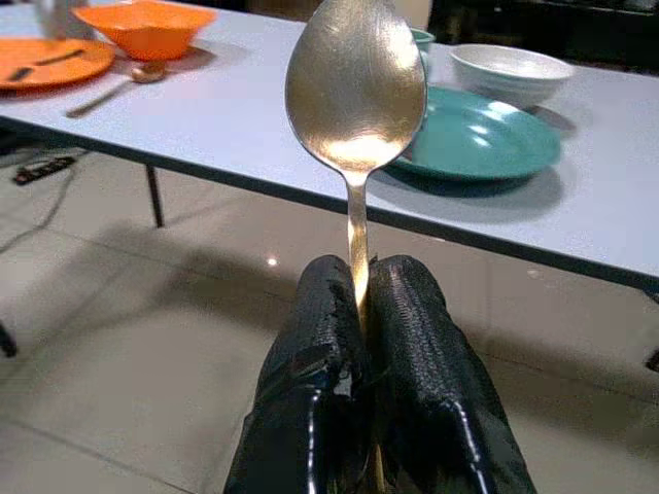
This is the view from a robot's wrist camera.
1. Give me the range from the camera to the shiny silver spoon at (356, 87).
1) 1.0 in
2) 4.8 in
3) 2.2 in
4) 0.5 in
2) 4.8 in
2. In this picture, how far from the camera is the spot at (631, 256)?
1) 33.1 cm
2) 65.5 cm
1) 33.1 cm
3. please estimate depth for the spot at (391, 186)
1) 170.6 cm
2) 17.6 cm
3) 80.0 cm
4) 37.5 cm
4) 37.5 cm
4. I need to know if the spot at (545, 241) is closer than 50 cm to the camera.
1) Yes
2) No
1) Yes
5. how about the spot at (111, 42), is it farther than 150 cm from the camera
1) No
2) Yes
1) No
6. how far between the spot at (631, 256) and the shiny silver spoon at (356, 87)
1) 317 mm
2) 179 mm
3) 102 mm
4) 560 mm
1) 317 mm
